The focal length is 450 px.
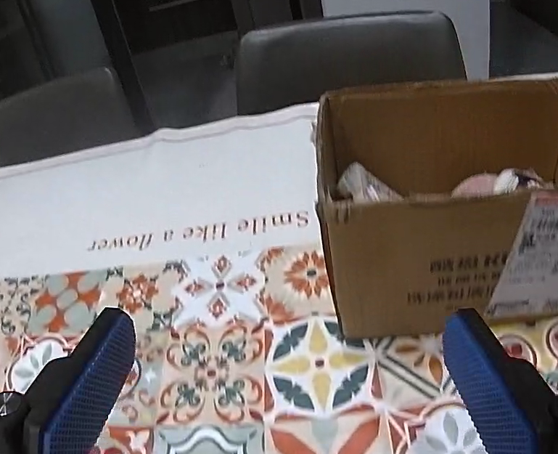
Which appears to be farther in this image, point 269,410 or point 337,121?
point 337,121

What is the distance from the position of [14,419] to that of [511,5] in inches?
152.67

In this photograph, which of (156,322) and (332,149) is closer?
(332,149)

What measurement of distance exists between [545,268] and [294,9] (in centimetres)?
132.3

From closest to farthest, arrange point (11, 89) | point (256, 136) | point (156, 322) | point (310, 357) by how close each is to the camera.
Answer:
1. point (310, 357)
2. point (156, 322)
3. point (256, 136)
4. point (11, 89)

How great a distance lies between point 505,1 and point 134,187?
3.582m

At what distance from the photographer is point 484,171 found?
0.386 metres

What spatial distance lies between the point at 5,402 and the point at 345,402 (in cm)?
28.0

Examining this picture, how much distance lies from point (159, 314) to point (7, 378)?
0.594 feet

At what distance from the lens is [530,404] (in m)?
0.074

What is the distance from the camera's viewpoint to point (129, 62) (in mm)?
1514

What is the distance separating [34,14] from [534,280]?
1.759 meters

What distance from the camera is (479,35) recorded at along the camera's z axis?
4.376ft

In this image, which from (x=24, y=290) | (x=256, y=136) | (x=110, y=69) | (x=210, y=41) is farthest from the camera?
(x=210, y=41)

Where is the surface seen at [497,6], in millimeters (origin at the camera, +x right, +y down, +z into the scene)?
(1751, -1738, 2942)

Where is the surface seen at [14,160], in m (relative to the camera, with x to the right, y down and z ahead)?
(-0.502, -0.117, 0.732)

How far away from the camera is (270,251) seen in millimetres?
449

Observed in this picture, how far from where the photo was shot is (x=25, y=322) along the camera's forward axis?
43.3 centimetres

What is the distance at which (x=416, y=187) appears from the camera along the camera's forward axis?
16.04 inches

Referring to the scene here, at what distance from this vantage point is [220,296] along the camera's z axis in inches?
16.47

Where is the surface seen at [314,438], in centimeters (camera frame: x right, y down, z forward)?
(2.5, 15.4, 29.8)

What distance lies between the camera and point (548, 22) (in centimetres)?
246.5

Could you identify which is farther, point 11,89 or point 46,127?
point 11,89
